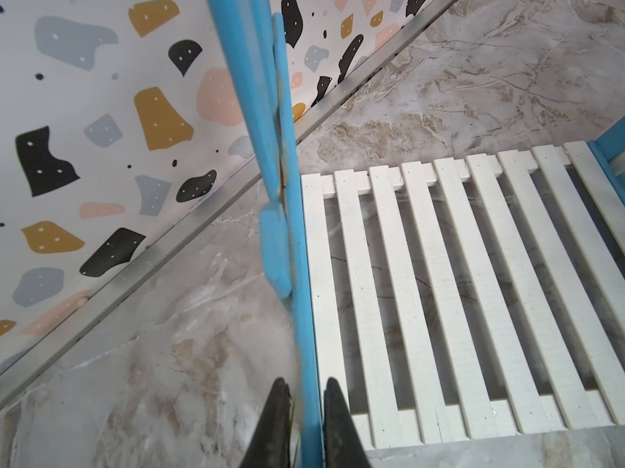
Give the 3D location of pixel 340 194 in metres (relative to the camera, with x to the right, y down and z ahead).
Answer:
(0.025, -0.034, 0.245)

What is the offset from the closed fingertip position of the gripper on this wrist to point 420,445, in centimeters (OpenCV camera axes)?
(7.0, 7.4, 7.2)

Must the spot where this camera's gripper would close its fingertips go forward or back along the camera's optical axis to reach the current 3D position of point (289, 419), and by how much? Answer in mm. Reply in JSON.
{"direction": "back", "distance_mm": 21}

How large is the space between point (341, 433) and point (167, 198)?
0.245m

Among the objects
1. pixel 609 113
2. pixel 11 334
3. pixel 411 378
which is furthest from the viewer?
pixel 609 113

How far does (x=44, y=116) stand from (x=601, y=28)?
1.878 feet

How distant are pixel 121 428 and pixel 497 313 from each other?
0.285m

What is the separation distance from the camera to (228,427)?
18.5cm

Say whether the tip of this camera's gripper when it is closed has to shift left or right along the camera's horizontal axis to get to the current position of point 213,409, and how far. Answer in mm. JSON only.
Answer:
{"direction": "left", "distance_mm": 71}

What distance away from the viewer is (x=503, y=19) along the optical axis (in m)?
0.356

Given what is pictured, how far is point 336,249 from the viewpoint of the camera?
0.234m

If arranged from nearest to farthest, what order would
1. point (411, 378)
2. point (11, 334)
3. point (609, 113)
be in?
point (411, 378) → point (11, 334) → point (609, 113)

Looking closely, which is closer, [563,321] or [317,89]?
[563,321]

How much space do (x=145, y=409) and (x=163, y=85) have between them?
224mm

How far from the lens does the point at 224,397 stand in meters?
0.192

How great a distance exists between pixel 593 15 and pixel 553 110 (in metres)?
0.181

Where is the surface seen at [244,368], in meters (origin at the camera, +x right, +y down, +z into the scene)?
(-0.053, 0.097, 0.200)

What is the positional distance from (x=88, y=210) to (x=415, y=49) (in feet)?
1.278

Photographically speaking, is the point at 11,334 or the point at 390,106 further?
the point at 390,106

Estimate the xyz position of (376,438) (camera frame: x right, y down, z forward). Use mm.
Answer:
(41, 122, 165)

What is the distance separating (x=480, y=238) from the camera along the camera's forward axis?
214 millimetres

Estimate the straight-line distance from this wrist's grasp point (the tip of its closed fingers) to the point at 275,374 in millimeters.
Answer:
117

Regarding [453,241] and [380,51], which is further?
[380,51]

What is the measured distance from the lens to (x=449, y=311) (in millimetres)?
194

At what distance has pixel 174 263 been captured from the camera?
0.242 meters

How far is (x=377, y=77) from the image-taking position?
0.324m

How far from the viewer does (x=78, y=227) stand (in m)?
0.200
